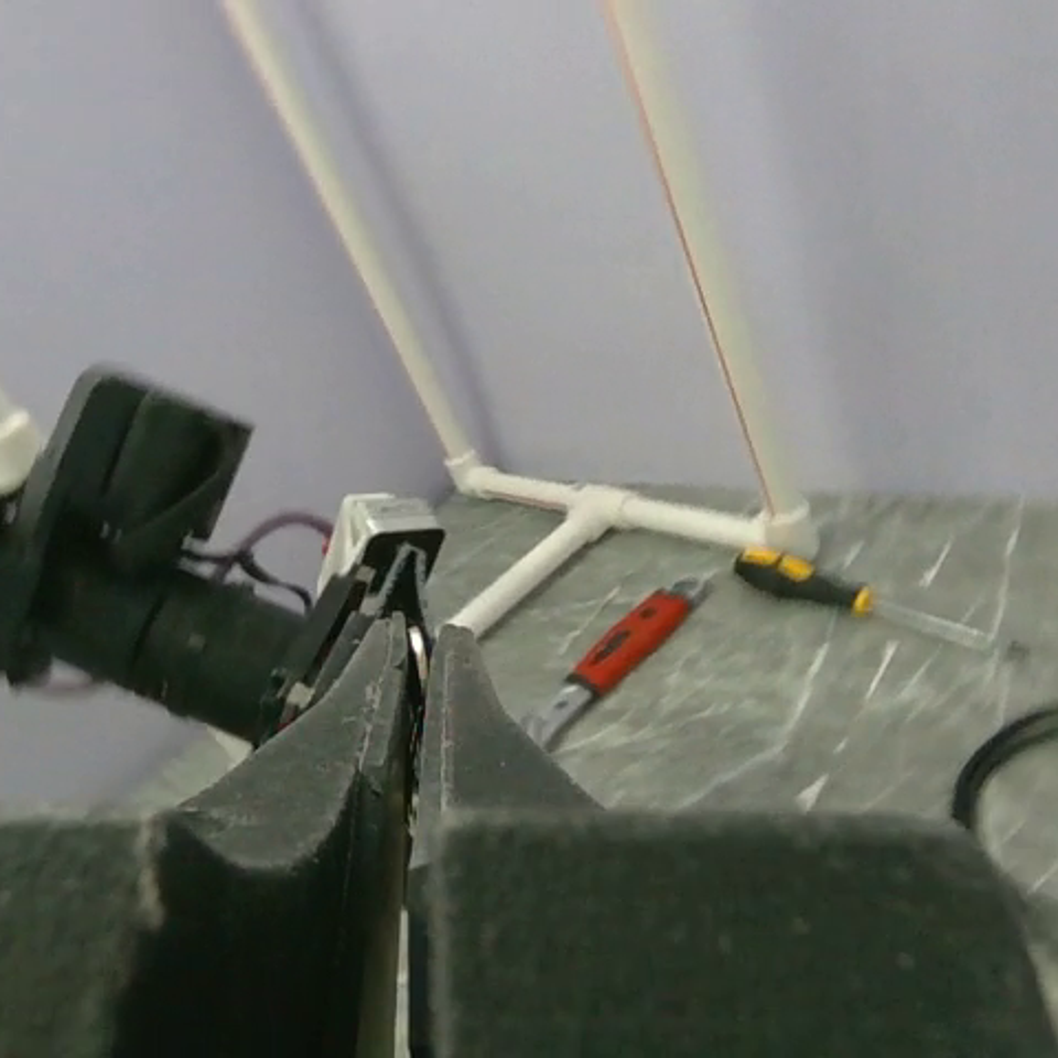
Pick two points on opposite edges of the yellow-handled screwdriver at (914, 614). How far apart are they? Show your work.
Actual span ≈ 18.7 cm
Endpoints: (737, 562), (1026, 648)
Apparent span = √((1026 - 737)² + (648 - 562)²) = 302 px
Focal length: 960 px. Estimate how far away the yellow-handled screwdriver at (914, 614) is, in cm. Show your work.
Distance from the camera = focal length × actual span / apparent span = 960 × 18.7 / 302 = 59.4 cm
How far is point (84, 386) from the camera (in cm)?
36.0
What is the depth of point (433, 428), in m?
1.02
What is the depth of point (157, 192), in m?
0.78
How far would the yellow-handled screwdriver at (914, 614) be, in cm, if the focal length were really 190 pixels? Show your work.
Distance from the camera = focal length × actual span / apparent span = 190 × 18.7 / 302 = 11.8 cm
